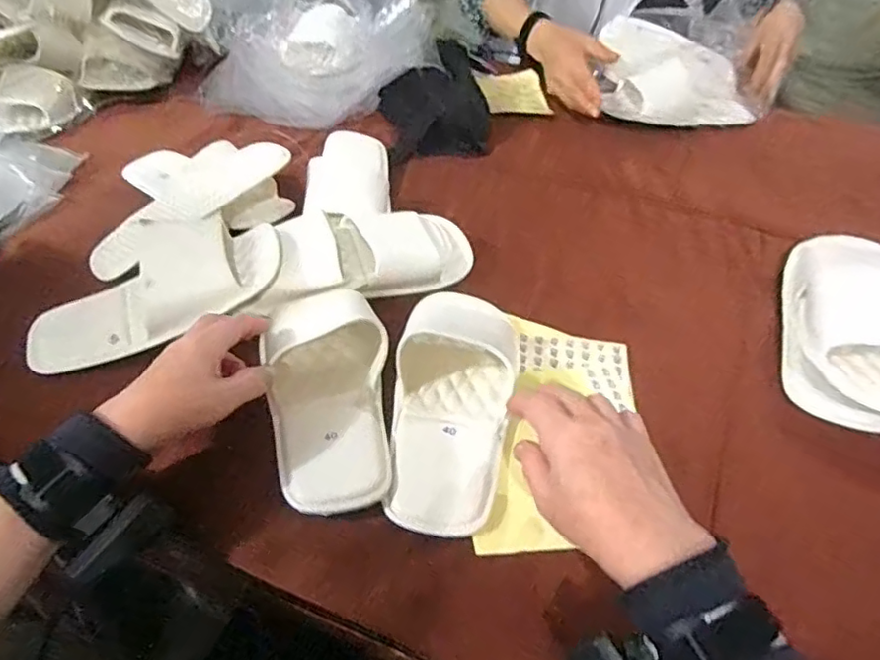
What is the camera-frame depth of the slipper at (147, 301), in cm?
52.6
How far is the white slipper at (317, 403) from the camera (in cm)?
48.2
